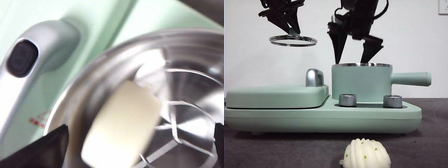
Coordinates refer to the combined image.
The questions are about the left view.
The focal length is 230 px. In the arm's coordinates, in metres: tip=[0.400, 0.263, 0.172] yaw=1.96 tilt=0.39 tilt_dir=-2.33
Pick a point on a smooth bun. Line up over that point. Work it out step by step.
Smooth bun: pixel (120, 130)
Going straight down, the gripper lands at: (146, 126)
Offset right in the picture ≈ -0.014 m
Offset up in the picture ≈ -0.002 m
Picture right, in the arm's axes = (cos(yaw), sin(yaw)) = (cos(1.96), sin(1.96)) = (-0.379, 0.925)
Picture up, in the arm's axes = (-sin(yaw), cos(yaw)) = (-0.925, -0.379)
Move = offset right × picture right + offset up × picture up = -0.014 × (-0.379, 0.925) + (-0.002) × (-0.925, -0.379) = (0.007, -0.012) m
New position = tip + move = (0.400, 0.263) + (0.007, -0.012) = (0.407, 0.251) m
Length of the move = √(0.007² + (-0.012)²) = 0.014 m
Lined up before the move (within 0.02 m)? 0.014 < 0.02, so yes
